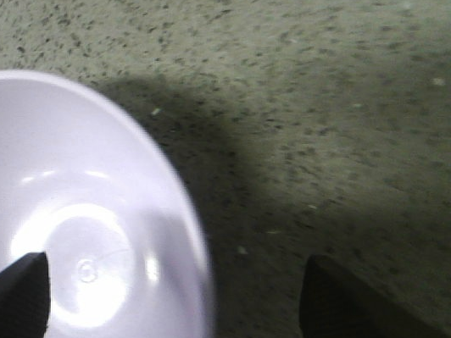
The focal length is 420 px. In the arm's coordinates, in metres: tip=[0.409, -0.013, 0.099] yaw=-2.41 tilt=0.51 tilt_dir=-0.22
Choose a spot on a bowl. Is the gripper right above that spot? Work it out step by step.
Bowl: pixel (28, 163)
Spot straight below the gripper: (184, 283)
Offset right in the picture ≈ -0.064 m
Offset up in the picture ≈ 0.038 m
Picture right, in the arm's axes = (cos(yaw), sin(yaw)) = (cos(-2.41), sin(-2.41)) = (-0.744, -0.668)
Picture up, in the arm's axes = (-sin(yaw), cos(yaw)) = (0.668, -0.744)
Move = offset right × picture right + offset up × picture up = -0.064 × (-0.744, -0.668) + 0.038 × (0.668, -0.744) = (0.073, 0.014) m
Target = tip + move = (0.409, -0.013) + (0.073, 0.014) = (0.482, 0.001) m
Distance to move = √(0.073² + 0.014²) = 0.074 m
Lined up (within 0.02 m)? 0.074 ≥ 0.02, so no
